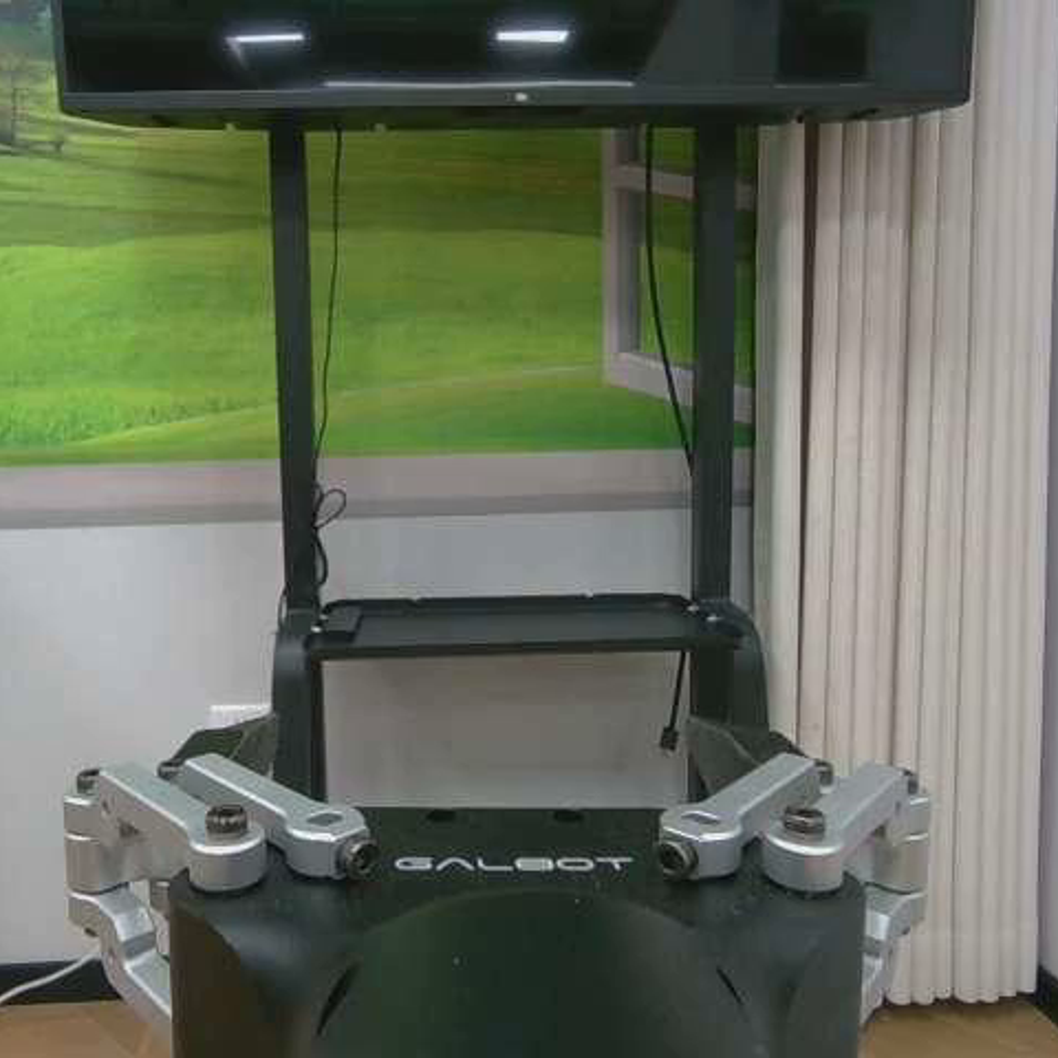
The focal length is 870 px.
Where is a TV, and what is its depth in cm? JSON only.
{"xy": [508, 54], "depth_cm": 88.6}
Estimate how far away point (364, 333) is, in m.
1.157
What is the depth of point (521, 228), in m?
1.153
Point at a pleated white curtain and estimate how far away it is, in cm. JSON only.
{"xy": [893, 488], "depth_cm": 107.3}
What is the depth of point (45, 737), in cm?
119.2
